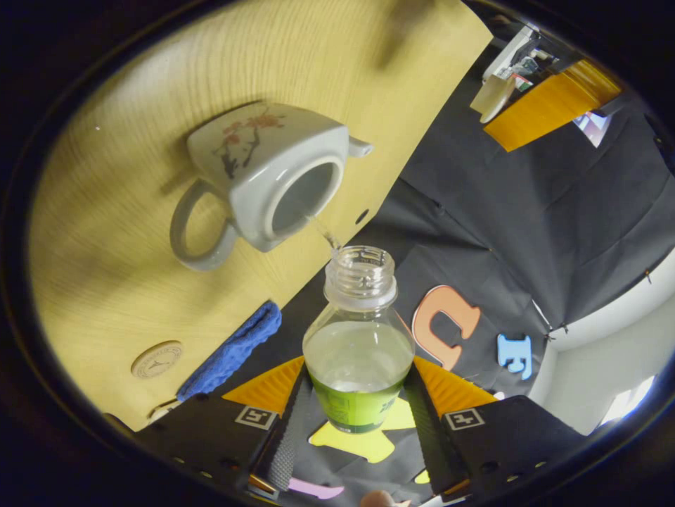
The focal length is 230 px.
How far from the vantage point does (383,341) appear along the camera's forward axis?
0.102 m

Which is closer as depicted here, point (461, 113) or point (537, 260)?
point (461, 113)

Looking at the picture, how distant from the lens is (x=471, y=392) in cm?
7.3

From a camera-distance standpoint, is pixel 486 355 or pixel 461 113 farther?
pixel 486 355

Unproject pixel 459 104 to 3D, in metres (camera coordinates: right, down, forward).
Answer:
(0.468, -0.707, 0.613)

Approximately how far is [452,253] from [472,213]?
264 millimetres

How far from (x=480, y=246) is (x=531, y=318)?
0.695 m

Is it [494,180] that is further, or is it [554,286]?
[554,286]

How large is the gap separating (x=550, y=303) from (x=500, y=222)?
2.715ft

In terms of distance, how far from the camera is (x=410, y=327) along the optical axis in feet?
2.422

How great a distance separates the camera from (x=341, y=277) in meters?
0.100

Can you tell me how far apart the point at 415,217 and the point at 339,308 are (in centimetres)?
101.8

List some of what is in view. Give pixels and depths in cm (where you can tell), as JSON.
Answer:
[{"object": "teapot", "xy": [263, 176]}, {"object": "bottle", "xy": [358, 330], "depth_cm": 10.3}, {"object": "thin trickle", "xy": [325, 234]}, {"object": "blue cloth", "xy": [231, 351]}]

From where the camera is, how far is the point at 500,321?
0.887 m

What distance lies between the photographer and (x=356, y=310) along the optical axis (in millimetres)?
98

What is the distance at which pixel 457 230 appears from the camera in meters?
1.048

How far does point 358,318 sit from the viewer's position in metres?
0.103

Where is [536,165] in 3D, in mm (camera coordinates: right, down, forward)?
(803, -435, 570)
